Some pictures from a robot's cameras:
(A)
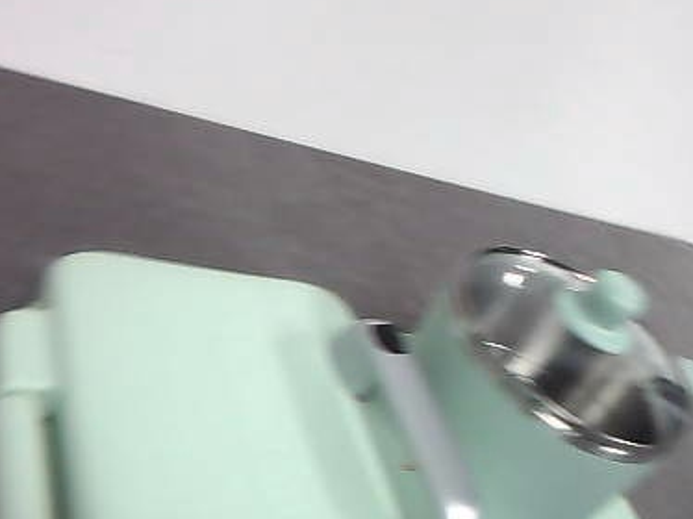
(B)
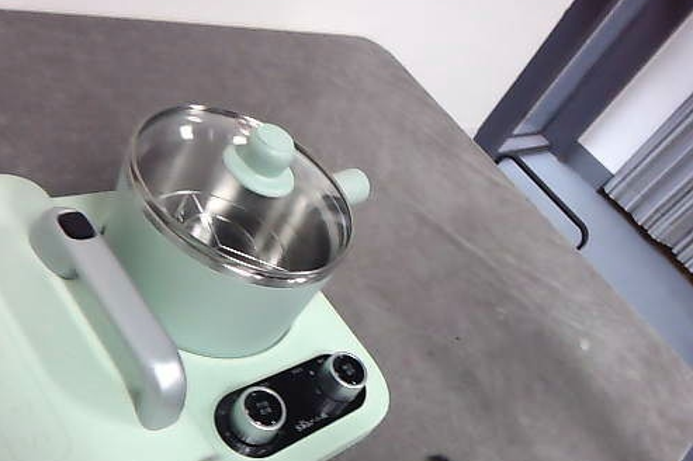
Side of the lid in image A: right.
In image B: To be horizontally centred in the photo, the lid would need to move right.
